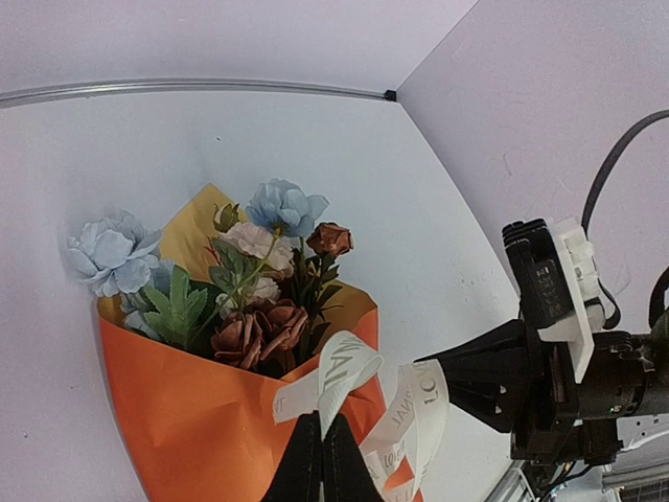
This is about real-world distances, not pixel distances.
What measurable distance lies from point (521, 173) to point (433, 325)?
1.219ft

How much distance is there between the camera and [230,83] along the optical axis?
0.519 m

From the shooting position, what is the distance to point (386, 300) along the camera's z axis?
45.3 cm

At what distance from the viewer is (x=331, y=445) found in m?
0.074

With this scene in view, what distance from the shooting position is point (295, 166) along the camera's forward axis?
0.487 m

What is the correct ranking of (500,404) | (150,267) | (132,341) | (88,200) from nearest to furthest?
(500,404) < (132,341) < (150,267) < (88,200)

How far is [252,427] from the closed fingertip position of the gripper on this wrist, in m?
0.178

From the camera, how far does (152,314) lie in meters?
0.247

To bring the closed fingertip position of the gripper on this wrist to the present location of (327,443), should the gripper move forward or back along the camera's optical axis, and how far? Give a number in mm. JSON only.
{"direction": "back", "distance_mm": 19}

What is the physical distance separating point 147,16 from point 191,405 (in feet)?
1.483

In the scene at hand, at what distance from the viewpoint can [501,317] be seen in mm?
571

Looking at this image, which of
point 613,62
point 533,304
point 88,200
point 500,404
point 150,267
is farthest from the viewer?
point 613,62

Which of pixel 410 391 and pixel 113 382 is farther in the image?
pixel 113 382

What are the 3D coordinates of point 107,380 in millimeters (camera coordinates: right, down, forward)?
(-187, 116, 251)

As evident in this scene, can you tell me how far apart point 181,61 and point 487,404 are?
55.7cm

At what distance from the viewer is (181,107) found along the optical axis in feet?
1.424

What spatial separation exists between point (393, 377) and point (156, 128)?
42.4 cm

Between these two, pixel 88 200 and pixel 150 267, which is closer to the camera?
pixel 150 267

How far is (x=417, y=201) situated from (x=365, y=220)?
0.142m

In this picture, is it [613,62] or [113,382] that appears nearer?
[113,382]

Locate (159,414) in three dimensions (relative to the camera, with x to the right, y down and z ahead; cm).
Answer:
(-12.6, 12.9, 22.9)

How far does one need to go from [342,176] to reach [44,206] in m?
0.401

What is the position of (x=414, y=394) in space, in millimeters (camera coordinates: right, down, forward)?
(55, 93, 202)

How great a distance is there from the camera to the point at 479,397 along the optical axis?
0.206 meters

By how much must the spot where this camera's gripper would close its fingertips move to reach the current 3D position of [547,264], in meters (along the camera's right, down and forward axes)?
(0.104, -0.043, 0.052)

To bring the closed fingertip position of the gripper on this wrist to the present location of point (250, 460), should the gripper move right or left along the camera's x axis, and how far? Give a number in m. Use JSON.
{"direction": "left", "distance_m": 0.057}

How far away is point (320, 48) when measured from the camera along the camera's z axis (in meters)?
0.568
